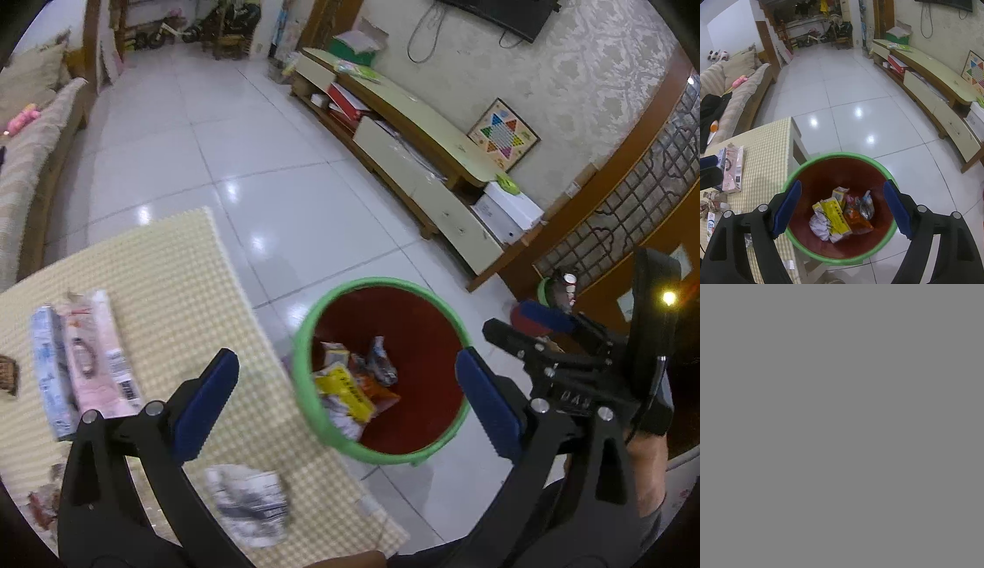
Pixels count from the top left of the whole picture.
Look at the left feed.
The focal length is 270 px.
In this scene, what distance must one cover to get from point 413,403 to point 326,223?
791mm

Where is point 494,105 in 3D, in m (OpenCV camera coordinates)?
(0.731, -0.844, 1.005)

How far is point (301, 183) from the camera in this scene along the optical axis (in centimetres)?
114.1

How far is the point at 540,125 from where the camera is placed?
89.0 centimetres

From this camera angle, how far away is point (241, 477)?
189 mm

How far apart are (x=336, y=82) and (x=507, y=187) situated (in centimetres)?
109.8

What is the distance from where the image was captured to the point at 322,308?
30.4 cm

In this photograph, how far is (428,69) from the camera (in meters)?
1.19

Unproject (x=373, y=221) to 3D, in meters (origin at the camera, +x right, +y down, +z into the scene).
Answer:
(0.113, -0.229, 1.162)

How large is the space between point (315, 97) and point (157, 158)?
104.8 centimetres

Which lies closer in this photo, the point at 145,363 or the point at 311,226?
the point at 145,363

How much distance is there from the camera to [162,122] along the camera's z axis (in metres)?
1.10

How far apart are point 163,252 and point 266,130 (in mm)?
1295

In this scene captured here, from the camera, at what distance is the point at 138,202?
0.80 m

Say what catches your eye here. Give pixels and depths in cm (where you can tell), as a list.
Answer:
- crumpled paper (249, 502)
- pink packet (96, 349)
- green-rimmed bin (302, 349): 26.6 cm
- yellow checked table (174, 284): 28.2 cm
- blue-white packet (46, 362)

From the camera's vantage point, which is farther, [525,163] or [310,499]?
[525,163]

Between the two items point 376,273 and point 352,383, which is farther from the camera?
point 376,273

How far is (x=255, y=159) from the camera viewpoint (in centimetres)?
114.0
